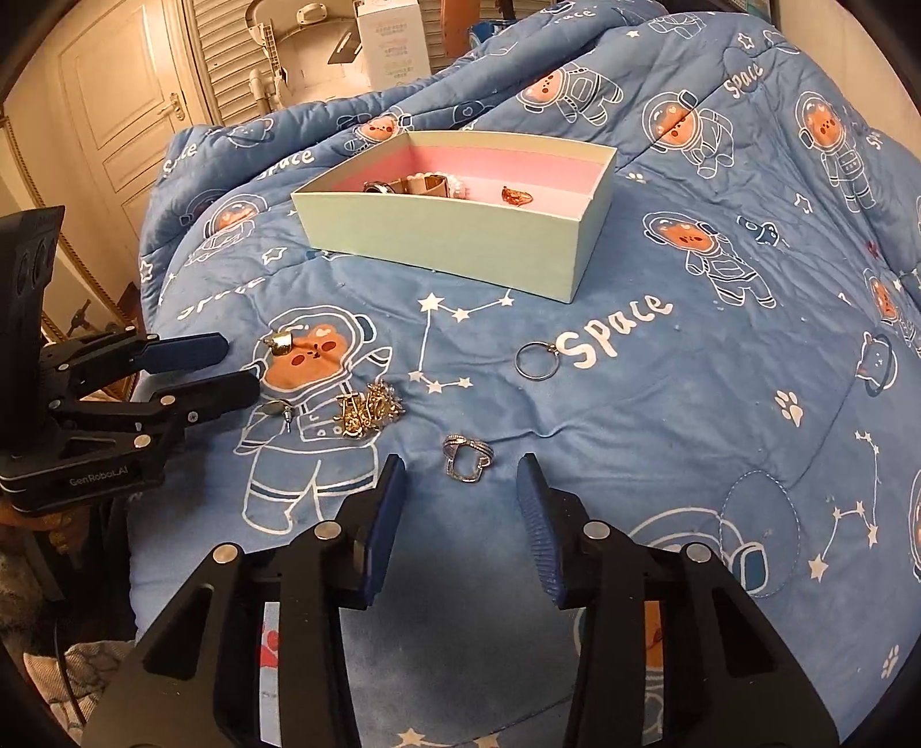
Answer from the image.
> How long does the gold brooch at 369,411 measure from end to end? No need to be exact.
3 cm
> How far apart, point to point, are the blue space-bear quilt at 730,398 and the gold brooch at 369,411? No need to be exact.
16 cm
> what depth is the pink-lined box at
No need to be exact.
16 cm
